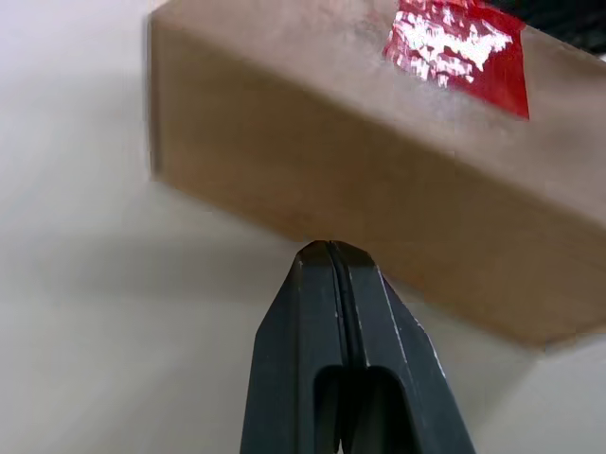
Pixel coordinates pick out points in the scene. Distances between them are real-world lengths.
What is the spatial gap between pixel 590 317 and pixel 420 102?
0.068 metres

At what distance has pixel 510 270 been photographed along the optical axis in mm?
88

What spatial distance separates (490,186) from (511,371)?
0.194 feet

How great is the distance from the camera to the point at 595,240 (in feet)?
0.249

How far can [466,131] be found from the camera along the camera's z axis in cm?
8.0

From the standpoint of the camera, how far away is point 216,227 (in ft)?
0.336

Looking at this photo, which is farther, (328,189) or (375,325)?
(328,189)

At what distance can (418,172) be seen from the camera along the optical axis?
0.262 feet

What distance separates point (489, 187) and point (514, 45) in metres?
0.063

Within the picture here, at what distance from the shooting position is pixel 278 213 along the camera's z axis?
0.098 metres

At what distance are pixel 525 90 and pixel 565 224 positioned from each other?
0.138ft

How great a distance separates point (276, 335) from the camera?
6.4 centimetres

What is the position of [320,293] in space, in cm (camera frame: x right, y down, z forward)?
(0.3, 1.2, 6.6)

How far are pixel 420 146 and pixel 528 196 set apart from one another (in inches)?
0.99

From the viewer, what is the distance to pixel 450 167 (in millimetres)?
77

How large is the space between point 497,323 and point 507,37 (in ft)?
0.283

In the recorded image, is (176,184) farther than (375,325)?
Yes

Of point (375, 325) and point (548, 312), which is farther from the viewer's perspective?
point (548, 312)

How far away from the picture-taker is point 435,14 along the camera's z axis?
109mm

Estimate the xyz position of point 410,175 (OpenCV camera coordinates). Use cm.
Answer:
(2.3, -1.1, 8.1)

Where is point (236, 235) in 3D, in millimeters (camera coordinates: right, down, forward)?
(-18, 2, 102)
